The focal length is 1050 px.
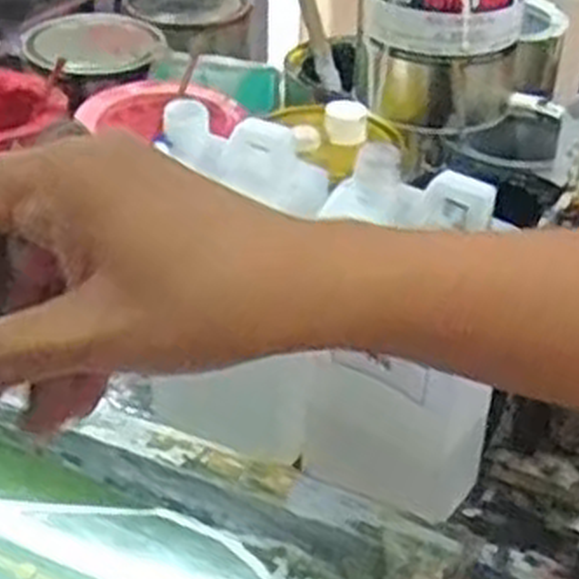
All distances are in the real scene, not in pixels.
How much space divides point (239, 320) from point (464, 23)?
14.75 inches

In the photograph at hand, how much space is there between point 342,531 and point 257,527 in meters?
0.051

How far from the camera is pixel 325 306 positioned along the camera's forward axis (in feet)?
1.098

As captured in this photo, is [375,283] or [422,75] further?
[422,75]

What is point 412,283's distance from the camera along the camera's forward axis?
0.332 m

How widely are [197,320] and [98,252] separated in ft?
0.121

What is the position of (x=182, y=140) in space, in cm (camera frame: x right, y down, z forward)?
(-5.6, -7.9, 56.1)

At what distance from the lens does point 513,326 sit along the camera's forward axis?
0.343 meters

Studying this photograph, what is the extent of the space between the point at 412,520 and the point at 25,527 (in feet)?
0.704

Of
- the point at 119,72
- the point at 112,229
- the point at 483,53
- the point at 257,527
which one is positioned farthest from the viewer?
the point at 119,72

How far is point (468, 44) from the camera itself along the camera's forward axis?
0.650 m

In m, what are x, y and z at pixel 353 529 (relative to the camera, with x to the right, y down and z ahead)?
(0.032, 0.121, 0.525)

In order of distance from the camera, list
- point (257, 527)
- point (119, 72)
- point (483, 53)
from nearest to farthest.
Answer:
1. point (257, 527)
2. point (483, 53)
3. point (119, 72)

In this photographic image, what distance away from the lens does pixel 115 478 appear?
59.0cm

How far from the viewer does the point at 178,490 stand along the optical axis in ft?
1.884

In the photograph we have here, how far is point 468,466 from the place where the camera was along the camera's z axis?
641 millimetres

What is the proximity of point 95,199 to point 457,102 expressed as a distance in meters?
0.409

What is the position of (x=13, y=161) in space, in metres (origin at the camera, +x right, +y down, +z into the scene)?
(-0.084, -0.039, 0.327)

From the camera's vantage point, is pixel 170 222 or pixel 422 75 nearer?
pixel 170 222

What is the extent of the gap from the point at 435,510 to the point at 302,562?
0.121m

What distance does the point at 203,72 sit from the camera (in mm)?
800

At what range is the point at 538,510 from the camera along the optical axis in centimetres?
62.4

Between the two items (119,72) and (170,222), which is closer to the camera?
(170,222)
